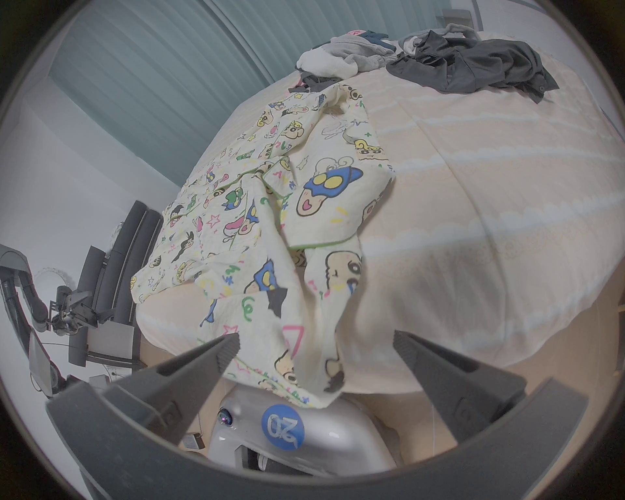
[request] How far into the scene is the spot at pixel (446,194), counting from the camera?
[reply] Approx. 4.3 in.
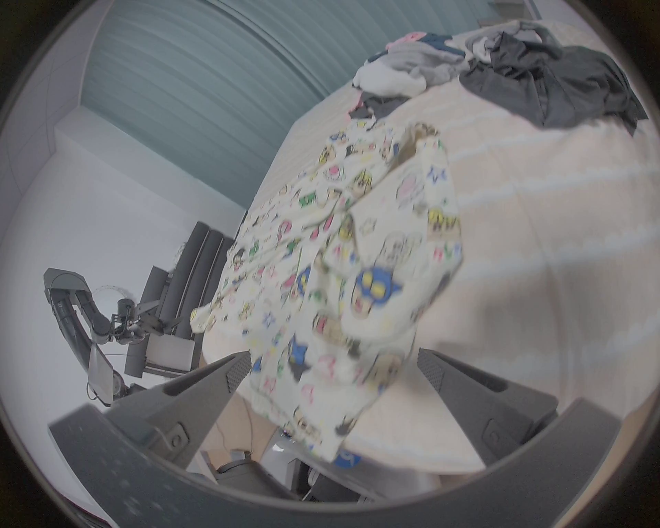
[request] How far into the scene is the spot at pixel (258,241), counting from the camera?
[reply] Approx. 15.8 in.
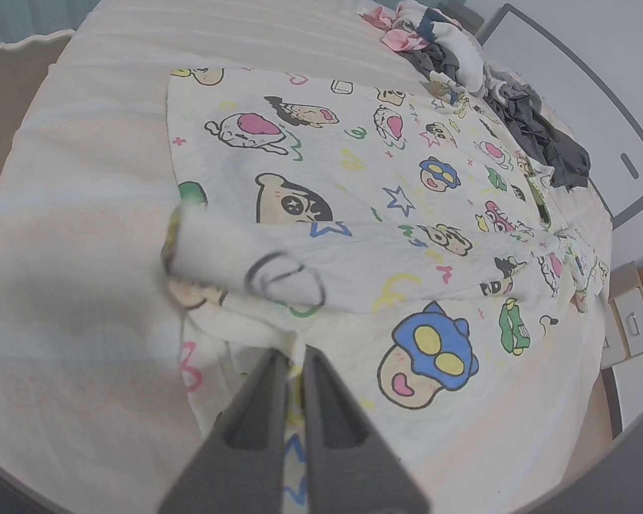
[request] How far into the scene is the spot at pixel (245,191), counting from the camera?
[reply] Approx. 4.5 in.
